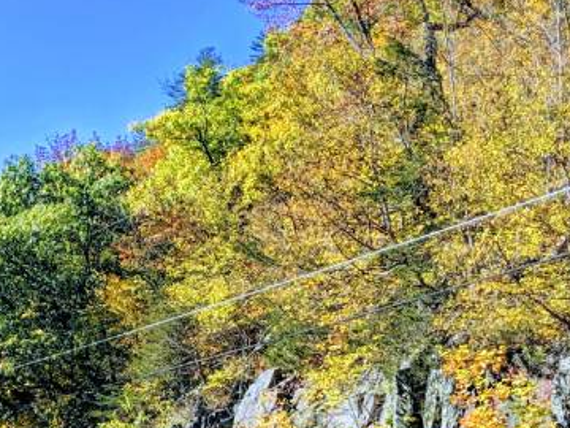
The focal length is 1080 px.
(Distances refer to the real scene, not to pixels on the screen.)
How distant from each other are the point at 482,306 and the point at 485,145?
310 centimetres

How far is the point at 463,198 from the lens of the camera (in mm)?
22924

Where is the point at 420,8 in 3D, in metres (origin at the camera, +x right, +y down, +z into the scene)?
(3.28, -5.25, 29.44)

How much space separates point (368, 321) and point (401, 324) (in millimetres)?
1331

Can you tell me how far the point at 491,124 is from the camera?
23417 millimetres

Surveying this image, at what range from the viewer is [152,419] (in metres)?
32.5

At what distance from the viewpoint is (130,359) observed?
34311 millimetres

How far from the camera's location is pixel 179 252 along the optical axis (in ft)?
109

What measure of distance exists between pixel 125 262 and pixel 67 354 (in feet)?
12.9

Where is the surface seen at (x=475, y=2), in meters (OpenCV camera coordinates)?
(4.80, -5.56, 30.59)

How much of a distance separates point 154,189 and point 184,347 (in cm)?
603

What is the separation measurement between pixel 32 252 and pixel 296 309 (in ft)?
34.1

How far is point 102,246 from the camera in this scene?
35.7m

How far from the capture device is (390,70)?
91.7 ft

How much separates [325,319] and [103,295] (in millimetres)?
10370

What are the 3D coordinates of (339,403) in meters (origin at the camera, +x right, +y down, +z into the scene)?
(1.12, 4.23, 24.99)

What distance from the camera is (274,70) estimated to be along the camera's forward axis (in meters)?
30.9

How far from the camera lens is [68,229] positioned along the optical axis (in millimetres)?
33930
